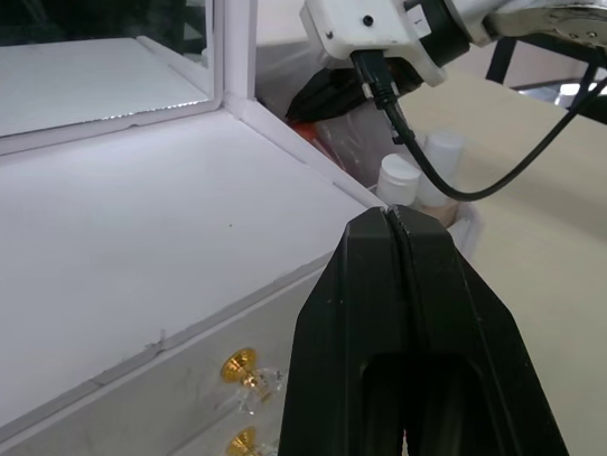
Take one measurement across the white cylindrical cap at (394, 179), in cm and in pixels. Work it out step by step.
True span ≈ 2.1 cm
Edge pixels: (378, 175), (416, 184)
Apparent span = √((416 - 378)² + (184 - 175)²) = 39 px
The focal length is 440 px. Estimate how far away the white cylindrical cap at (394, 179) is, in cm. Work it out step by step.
Depth = focal length × true span / apparent span = 440 × 2.1 / 39 = 23.7 cm
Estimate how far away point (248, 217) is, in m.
0.178
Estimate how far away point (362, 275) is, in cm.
6.7
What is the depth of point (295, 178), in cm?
20.6
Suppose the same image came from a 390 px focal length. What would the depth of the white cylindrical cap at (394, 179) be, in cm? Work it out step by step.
Depth = focal length × true span / apparent span = 390 × 2.1 / 39 = 21.0 cm
